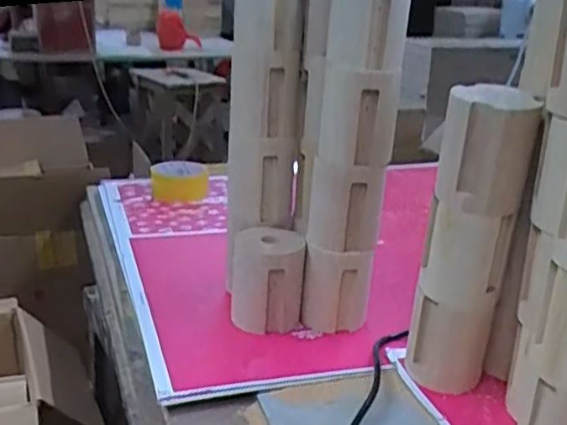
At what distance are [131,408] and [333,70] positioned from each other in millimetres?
425

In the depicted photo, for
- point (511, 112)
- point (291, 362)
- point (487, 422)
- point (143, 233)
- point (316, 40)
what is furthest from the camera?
point (143, 233)

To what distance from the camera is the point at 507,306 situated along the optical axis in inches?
26.35

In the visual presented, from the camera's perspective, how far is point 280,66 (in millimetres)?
844

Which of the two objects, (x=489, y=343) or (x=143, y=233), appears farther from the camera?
(x=143, y=233)

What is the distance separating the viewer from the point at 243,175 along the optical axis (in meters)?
0.847

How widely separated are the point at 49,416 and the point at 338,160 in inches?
19.81

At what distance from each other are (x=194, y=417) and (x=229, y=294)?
0.202m

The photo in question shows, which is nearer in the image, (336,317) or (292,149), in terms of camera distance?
(336,317)

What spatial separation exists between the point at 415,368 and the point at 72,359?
2.027 feet

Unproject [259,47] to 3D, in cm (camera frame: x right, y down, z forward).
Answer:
(-2.9, -20.7, 84.4)

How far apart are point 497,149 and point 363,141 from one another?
17.4 cm

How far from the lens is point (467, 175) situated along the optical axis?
23.88 inches

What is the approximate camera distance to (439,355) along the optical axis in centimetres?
67.7

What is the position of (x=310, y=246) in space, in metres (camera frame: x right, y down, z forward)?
(0.031, 0.040, 0.786)

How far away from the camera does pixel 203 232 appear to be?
3.621 feet

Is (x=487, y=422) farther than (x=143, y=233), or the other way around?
(x=143, y=233)

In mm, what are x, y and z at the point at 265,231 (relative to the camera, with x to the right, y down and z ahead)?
(-21, 23, 808)

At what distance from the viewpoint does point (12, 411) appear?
0.816 m

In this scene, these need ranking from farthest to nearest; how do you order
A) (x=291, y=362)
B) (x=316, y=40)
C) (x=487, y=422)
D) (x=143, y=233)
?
(x=143, y=233) → (x=316, y=40) → (x=291, y=362) → (x=487, y=422)

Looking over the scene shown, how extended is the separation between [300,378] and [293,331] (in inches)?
3.75

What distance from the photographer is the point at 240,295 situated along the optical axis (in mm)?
786

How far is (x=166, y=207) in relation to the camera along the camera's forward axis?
118.2cm
